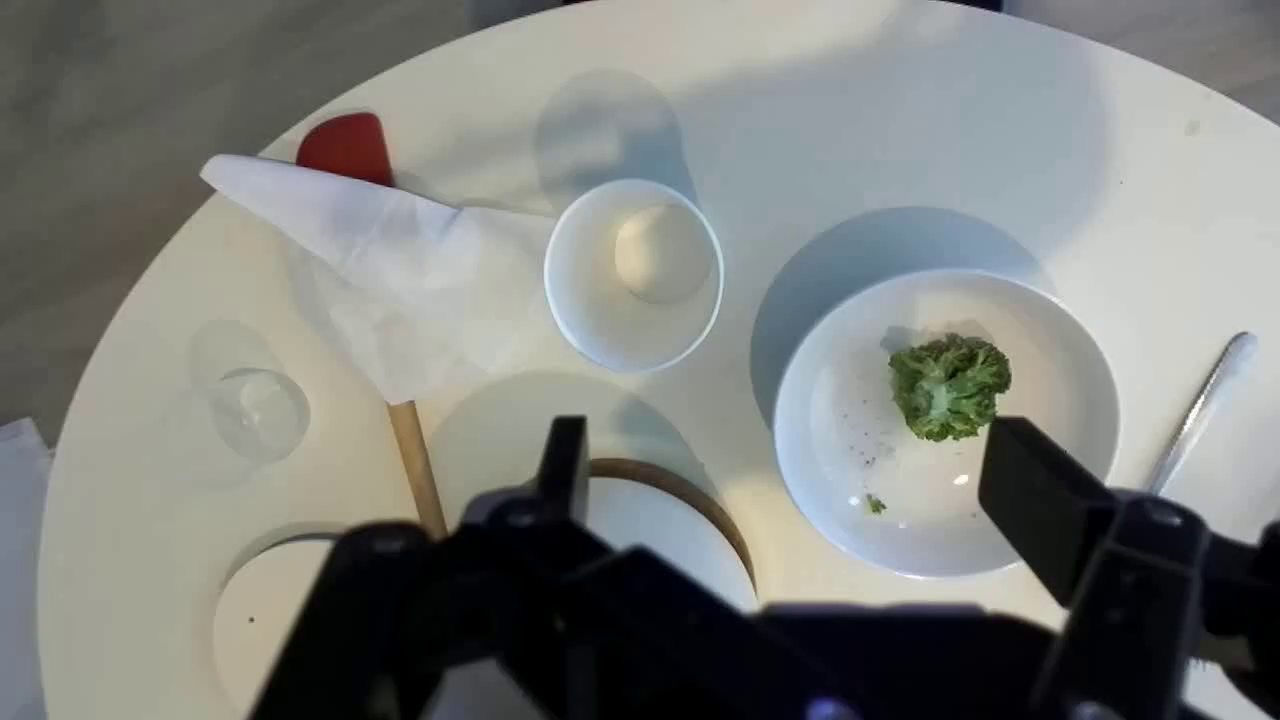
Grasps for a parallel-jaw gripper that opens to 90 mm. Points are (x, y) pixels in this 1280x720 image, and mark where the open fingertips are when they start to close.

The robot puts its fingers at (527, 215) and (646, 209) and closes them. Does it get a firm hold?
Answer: Yes

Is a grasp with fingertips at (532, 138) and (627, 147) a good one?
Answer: No

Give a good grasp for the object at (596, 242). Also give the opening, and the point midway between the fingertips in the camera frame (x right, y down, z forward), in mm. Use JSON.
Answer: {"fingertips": [[650, 302], [664, 158]], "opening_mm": 82, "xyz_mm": [7, -75, 422]}

